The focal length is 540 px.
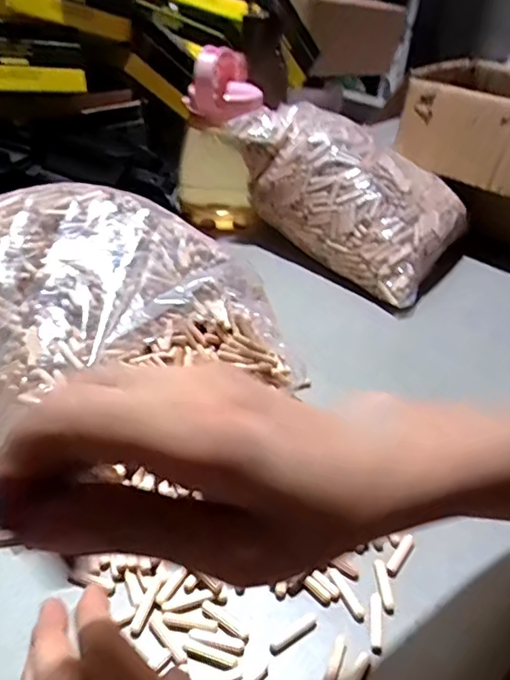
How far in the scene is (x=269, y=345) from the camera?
443mm

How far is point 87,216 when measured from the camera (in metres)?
0.454

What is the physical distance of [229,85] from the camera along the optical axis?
0.639 meters

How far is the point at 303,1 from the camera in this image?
1053 millimetres

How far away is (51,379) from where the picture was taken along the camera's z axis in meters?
0.379

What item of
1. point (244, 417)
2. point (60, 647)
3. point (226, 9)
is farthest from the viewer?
point (226, 9)

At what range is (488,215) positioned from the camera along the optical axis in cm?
69.1

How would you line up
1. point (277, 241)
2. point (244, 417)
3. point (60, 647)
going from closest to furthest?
point (244, 417) → point (60, 647) → point (277, 241)

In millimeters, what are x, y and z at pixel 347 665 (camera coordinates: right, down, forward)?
(48, 168, 280)

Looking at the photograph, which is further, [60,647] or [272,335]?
[272,335]

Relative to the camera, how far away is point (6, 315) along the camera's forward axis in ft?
1.294

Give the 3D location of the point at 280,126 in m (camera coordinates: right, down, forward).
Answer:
(0.031, -0.262, 0.665)

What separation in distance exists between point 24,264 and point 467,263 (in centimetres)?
53.2

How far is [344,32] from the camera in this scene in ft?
4.044

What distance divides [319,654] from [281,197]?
1.589 ft

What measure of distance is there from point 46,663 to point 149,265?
29.2 cm

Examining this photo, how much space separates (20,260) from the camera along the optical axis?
409 mm

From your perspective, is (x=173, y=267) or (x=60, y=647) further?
(x=173, y=267)

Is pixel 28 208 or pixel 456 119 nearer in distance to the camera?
pixel 28 208

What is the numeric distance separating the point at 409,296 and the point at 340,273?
0.090 meters

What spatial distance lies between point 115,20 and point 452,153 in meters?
0.537

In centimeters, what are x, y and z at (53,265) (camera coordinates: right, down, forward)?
(-15.8, -5.9, 42.4)

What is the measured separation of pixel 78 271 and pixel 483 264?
49.4cm
